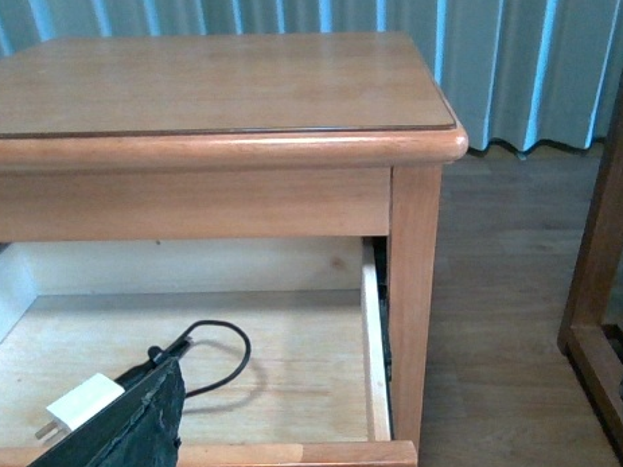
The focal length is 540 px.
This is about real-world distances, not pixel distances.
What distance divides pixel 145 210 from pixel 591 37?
1.446 meters

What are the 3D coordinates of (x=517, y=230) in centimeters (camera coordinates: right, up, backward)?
(48.8, 0.7, -123.8)

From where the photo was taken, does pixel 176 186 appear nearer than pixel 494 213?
Yes

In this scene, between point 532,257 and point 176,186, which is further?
point 532,257

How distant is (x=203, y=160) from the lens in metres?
0.392

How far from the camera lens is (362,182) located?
40.6cm

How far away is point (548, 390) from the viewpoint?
80.1 cm

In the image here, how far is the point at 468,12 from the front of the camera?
1.445 metres

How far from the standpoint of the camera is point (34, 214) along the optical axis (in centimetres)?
43.5

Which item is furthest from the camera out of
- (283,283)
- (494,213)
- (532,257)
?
(494,213)

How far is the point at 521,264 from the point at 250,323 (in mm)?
787

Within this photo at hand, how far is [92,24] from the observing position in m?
1.485

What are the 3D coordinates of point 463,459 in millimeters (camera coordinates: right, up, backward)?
(208, -309, -707)

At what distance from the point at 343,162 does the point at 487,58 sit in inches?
50.59

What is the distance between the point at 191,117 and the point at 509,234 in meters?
0.977

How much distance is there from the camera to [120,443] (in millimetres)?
77

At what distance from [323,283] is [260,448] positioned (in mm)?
287

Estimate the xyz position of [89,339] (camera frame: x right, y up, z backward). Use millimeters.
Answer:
(-203, -98, -503)

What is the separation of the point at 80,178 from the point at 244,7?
120.9 centimetres

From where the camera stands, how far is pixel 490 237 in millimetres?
1214

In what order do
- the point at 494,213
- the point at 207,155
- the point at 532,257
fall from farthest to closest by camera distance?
the point at 494,213, the point at 532,257, the point at 207,155

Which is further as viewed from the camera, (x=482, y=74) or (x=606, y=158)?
(x=482, y=74)

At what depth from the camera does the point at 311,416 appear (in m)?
0.410
